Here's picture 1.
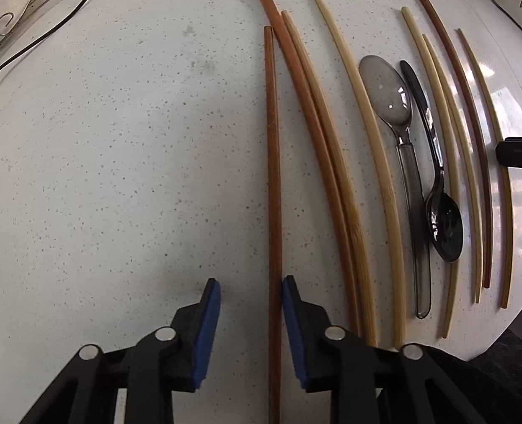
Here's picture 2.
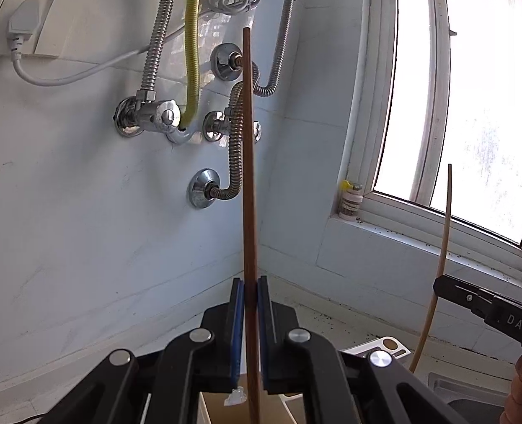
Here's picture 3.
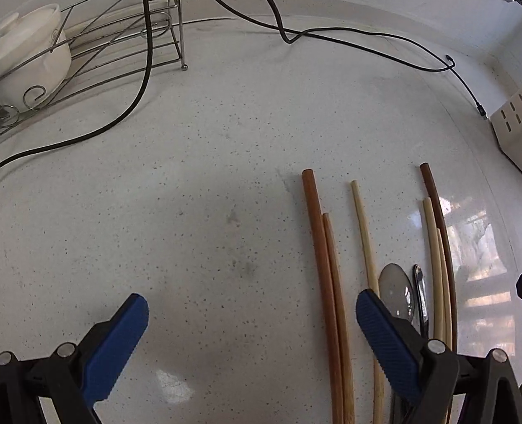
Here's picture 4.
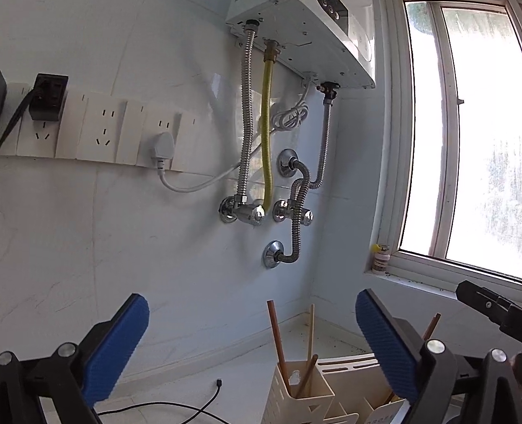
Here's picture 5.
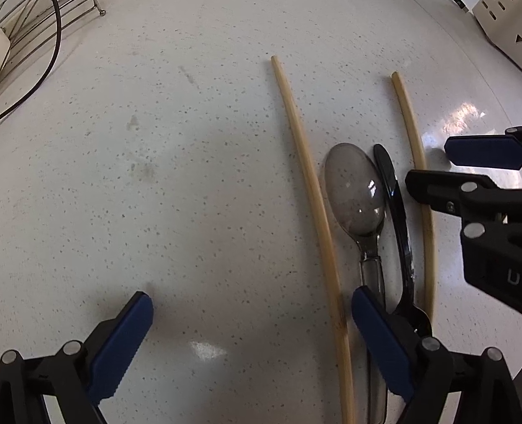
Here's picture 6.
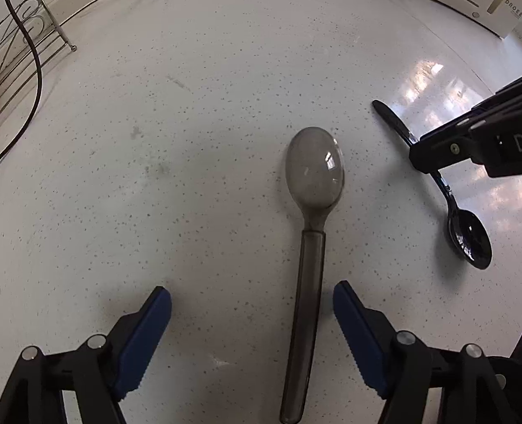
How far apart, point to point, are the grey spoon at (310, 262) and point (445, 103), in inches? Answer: 6.8 inches
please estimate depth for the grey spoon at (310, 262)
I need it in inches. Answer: 4.8 inches
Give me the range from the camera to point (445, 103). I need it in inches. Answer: 6.1 inches
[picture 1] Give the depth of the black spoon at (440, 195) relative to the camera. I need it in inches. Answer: 4.9 inches
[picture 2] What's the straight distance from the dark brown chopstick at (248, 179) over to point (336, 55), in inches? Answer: 19.4 inches
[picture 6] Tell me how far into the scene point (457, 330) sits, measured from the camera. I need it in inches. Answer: 4.6 inches
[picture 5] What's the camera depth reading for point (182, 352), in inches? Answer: 4.3 inches
